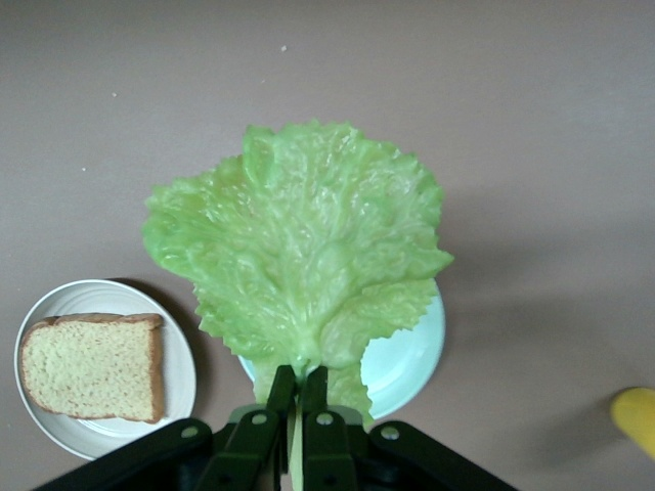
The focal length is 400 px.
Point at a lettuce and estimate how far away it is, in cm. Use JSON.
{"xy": [303, 240], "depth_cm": 14.8}
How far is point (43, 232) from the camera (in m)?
0.42
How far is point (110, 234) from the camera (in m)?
0.41
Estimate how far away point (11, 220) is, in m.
0.42
